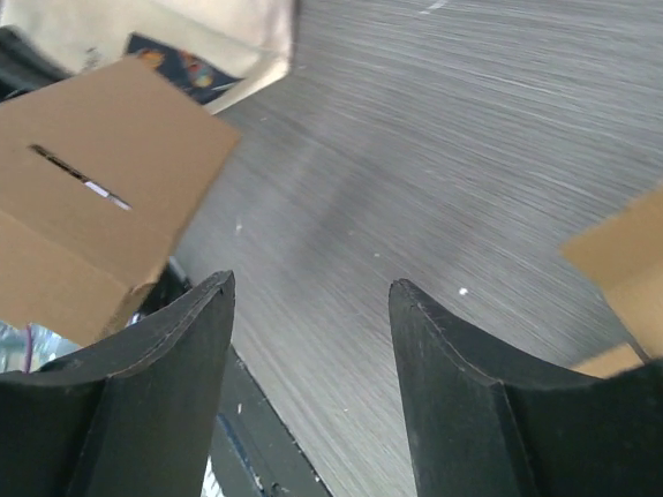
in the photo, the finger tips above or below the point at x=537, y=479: above
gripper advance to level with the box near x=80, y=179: 0.04 m
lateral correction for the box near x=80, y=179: left
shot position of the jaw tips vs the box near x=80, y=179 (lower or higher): lower
